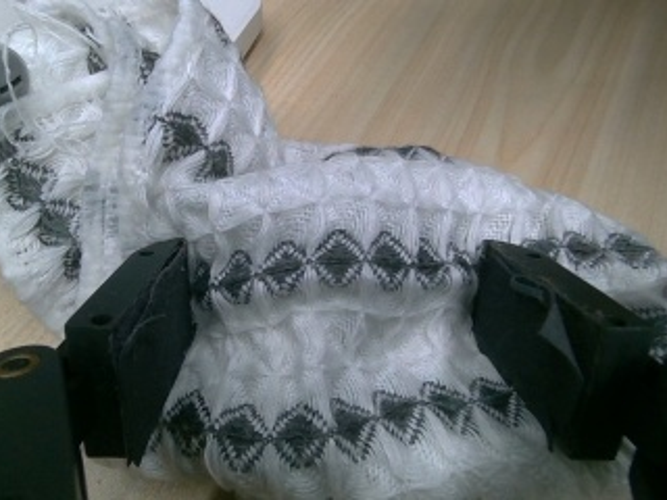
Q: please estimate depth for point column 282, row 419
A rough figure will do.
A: 7 centimetres.
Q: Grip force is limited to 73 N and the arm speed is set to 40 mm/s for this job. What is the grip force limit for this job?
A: The grip force limit is 73 N.
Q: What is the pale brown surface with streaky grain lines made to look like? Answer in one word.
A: Wood
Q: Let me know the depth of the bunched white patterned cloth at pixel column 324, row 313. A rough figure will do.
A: 8 centimetres.
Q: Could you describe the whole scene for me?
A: Two black gripper jaws reach in from the left and right around a bunched, white knitted fabric with rows of dark diamond shapes. The fabric lies on a light wood-grain surface. Part of a white object shows behind it near the top left.
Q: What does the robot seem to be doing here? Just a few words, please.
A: Grasping a piece of fabric
